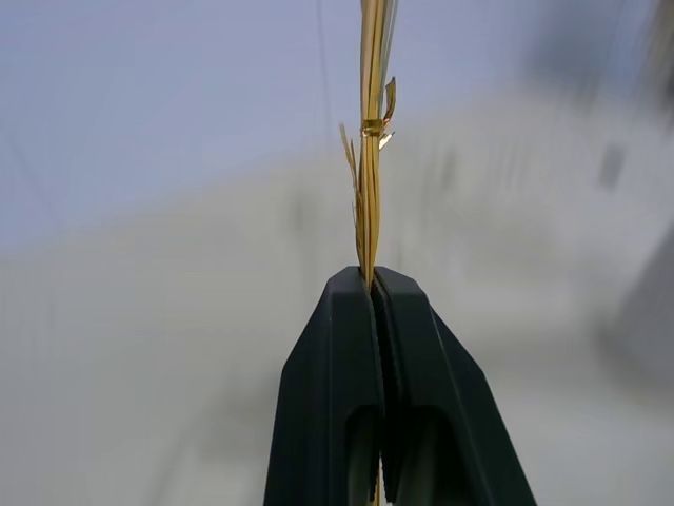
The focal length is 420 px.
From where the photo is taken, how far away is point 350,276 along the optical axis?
0.088 m

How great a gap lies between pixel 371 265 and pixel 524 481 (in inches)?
1.93

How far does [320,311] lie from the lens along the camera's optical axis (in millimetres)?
79

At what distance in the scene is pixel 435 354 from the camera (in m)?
0.066

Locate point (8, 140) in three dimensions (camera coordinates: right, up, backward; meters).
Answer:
(-0.346, 0.120, -0.432)

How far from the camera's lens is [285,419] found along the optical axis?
0.198 feet

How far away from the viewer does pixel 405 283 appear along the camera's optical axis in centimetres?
8.2

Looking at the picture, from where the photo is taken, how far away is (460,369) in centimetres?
6.5

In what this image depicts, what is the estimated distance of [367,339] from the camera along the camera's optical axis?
2.65 inches

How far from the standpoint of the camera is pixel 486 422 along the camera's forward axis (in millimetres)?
60

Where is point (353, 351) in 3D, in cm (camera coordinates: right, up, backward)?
(0.3, -1.5, -6.5)

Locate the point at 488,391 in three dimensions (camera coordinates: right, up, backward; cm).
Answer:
(2.3, -2.1, -6.4)

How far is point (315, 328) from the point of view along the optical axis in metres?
0.074
